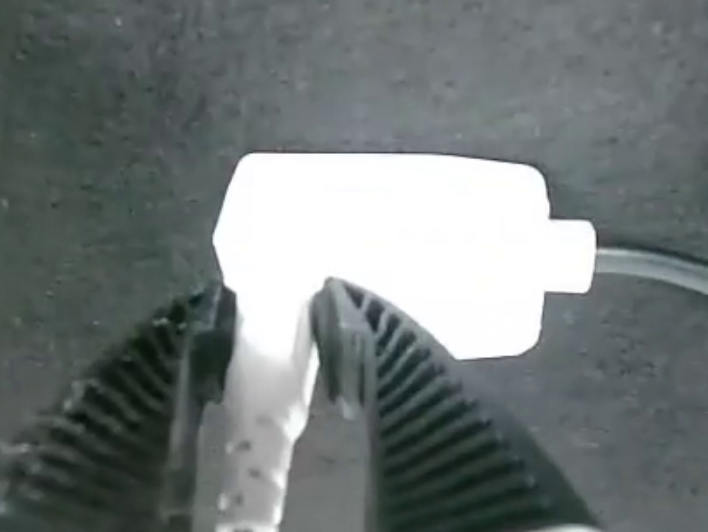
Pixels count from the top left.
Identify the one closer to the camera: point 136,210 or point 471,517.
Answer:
point 471,517
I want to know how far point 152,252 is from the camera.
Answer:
11.5 centimetres
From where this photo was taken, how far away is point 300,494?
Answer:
15.7 centimetres
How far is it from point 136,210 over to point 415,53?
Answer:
4.7 centimetres
